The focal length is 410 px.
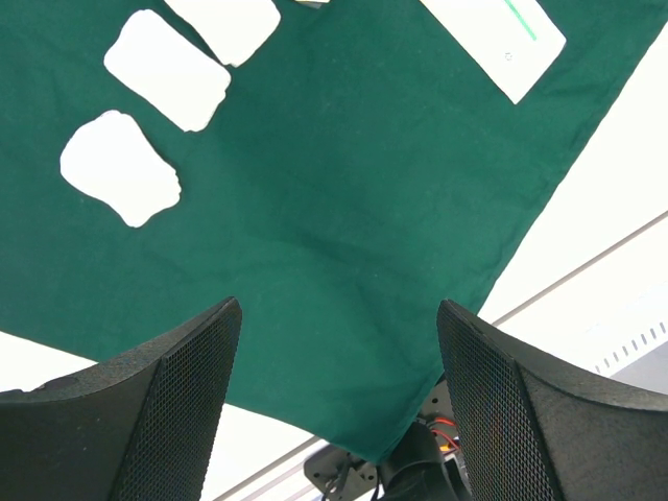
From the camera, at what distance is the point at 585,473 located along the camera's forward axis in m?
0.06

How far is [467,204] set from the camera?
13.45 inches

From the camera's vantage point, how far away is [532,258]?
0.37 m

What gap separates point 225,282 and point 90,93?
16.6cm

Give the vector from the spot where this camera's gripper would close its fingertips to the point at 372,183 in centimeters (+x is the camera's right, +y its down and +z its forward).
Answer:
(2.6, -7.7, 17.7)

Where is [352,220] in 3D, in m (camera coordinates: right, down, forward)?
(0.009, -0.027, 0.334)

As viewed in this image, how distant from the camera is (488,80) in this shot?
0.31 metres

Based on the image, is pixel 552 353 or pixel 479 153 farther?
pixel 552 353

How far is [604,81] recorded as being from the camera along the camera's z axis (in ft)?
1.06

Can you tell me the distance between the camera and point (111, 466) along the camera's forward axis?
0.07 metres

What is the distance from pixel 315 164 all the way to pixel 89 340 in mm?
238

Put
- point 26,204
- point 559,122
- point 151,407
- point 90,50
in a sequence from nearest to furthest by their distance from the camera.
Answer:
point 151,407 < point 90,50 < point 26,204 < point 559,122

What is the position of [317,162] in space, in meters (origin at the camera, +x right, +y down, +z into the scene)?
(-0.018, -0.070, 0.315)

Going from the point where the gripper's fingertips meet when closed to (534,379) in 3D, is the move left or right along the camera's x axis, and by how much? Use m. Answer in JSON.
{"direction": "right", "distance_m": 0.038}

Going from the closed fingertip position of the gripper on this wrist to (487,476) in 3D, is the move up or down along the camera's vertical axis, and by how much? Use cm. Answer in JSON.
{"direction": "down", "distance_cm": 3.4}

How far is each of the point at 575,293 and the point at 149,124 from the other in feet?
1.31

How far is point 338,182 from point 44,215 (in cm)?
22.2

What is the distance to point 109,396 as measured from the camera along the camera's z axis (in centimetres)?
6.6

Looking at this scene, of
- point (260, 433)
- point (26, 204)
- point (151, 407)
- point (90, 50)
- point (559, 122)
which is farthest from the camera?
point (260, 433)

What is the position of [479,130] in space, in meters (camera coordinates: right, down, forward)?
(0.110, -0.098, 0.323)

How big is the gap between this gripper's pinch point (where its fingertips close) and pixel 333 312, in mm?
212

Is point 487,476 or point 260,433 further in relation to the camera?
point 260,433

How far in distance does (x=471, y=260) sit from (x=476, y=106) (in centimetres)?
12.8

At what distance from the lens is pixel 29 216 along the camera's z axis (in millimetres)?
298

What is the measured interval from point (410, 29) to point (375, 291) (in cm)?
20.7

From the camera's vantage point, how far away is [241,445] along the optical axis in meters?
0.39

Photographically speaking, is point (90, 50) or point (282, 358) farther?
point (282, 358)
